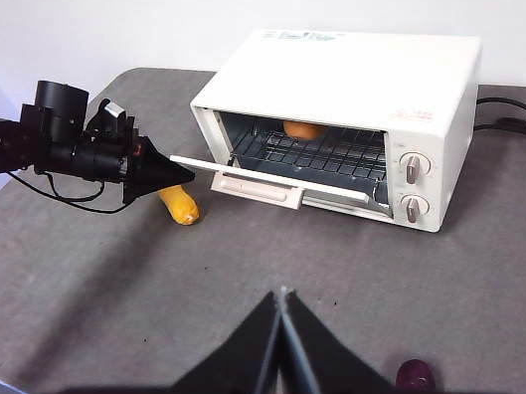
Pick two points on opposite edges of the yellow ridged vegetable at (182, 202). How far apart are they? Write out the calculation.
Actual span ≈ 4.3 cm
Endpoints: (169, 211), (191, 197)
Span in the image = sqrt((191 - 169)^2 + (211 - 197)^2) = 26 px
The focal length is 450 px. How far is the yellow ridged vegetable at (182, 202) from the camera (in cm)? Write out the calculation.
Depth = focal length * actual span / span in the image = 450 * 4.3 / 26 = 74.4 cm
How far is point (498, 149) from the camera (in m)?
0.740
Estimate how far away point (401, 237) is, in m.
0.666
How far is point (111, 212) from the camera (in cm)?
82.5
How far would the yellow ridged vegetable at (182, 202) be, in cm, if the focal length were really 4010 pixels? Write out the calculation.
Depth = focal length * actual span / span in the image = 4010 * 4.3 / 26 = 663.2 cm
